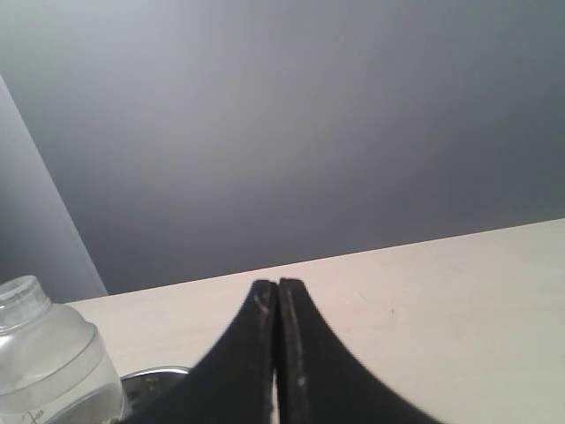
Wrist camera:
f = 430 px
Question: Please verify whether the lens is less than 10 in from the surface at 518,336. True or false?
Answer: False

Question: Figure out whether the surface at 301,159 or the bottle at 44,354 is nearer the camera.
Answer: bottle at 44,354

Question: Check whether the distance from the camera to the surface at 357,348 is below 7.8 in. True or false?
Answer: False

Question: Distance of the surface at 546,214 from the lens, in inches?
Answer: 28.0

Question: Distance of the surface at 357,58 from the lens, in inches?
Answer: 25.6

Question: What's the z-distance of the surface at 206,249 from the camera, in inches?
Answer: 34.4

Question: So how far away from us is the surface at 545,146 in this picture, in inches?
Answer: 26.2

